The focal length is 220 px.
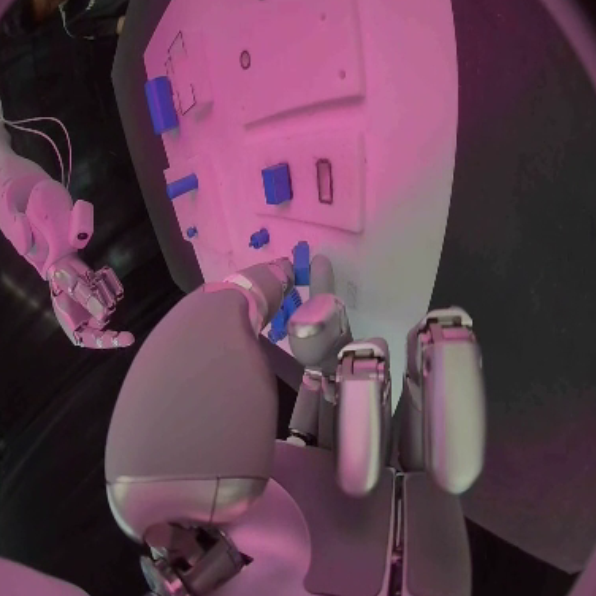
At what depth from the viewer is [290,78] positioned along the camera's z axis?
11.4cm

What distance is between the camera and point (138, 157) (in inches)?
15.57

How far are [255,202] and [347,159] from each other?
0.329ft

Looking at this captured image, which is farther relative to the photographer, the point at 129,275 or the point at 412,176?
the point at 129,275

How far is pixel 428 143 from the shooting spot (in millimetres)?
92

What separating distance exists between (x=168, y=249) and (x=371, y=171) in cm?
56.0

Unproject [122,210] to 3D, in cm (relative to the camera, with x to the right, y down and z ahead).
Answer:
(-86.2, -37.4, 83.2)

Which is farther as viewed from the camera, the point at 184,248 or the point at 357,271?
the point at 184,248

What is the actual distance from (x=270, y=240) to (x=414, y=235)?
0.138 m

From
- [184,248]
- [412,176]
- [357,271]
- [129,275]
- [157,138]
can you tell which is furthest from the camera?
[129,275]

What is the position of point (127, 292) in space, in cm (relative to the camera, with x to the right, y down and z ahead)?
(-92.8, -4.2, 95.7)

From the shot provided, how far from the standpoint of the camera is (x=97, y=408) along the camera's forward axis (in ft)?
1.805

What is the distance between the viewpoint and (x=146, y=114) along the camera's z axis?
11.21 inches

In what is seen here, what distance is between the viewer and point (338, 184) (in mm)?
133

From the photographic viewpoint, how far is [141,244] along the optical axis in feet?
3.180

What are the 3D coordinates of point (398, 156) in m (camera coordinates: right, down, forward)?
(0.057, -0.064, 0.106)

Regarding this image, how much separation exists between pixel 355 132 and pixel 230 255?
0.217 meters

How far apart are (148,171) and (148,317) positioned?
2.676ft

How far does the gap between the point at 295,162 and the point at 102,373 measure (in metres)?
1.029

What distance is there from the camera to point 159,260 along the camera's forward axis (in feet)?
3.479

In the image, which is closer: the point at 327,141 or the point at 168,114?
the point at 327,141

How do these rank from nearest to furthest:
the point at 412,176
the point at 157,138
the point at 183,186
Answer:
1. the point at 412,176
2. the point at 183,186
3. the point at 157,138

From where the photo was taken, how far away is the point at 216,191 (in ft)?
0.765
